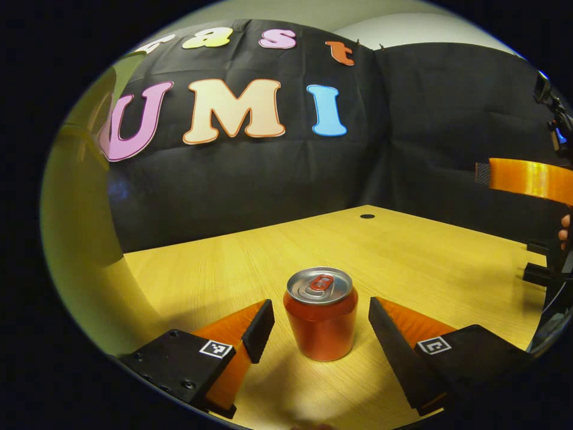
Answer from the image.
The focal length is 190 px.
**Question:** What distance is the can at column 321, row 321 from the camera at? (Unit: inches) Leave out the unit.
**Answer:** 4.3

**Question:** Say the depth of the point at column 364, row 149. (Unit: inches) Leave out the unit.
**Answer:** 31.1

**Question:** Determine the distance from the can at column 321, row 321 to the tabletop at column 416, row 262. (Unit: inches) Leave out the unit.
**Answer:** 12.6

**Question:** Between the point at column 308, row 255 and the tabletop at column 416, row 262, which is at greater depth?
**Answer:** point at column 308, row 255

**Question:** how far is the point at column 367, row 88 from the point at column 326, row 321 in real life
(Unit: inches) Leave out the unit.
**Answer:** 43.2

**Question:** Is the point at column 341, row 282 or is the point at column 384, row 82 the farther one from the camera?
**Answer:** point at column 384, row 82

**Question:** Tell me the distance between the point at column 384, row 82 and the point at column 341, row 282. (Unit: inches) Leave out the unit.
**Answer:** 43.1

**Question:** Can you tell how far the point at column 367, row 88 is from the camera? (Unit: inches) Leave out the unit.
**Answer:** 28.3

